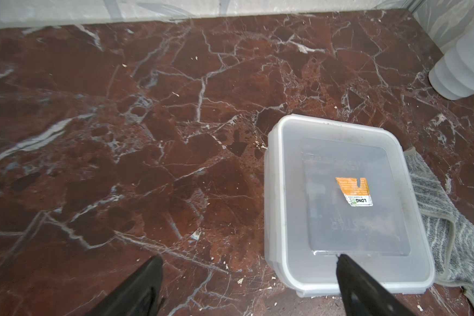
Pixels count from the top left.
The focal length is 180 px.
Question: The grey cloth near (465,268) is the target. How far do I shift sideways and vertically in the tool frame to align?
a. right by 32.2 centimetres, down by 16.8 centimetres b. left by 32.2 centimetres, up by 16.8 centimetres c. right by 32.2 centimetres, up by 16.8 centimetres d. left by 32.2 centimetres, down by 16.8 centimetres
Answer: a. right by 32.2 centimetres, down by 16.8 centimetres

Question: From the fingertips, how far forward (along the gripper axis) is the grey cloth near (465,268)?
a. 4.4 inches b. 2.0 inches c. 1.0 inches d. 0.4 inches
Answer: a. 4.4 inches

